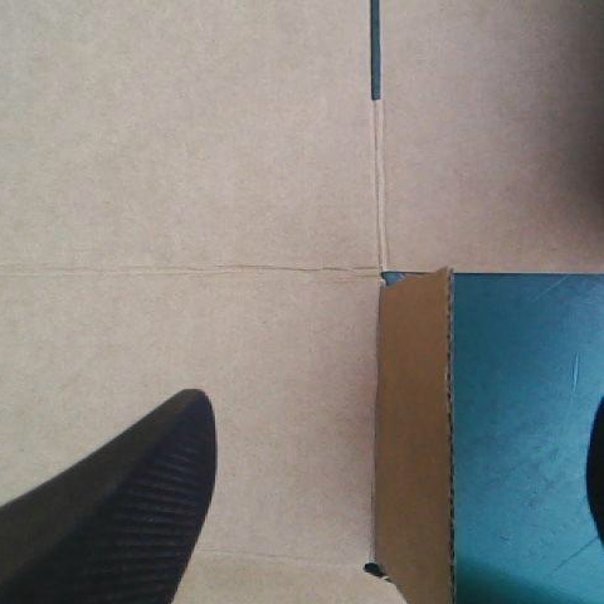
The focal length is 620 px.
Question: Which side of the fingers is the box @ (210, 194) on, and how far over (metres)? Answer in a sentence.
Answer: The left/right gap between the gripper fingers and the box @ (210, 194) measures 0.070 m to the left.

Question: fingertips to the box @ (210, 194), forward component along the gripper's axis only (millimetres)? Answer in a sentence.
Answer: To be level with the box @ (210, 194), the gripper must still advance 123 mm.

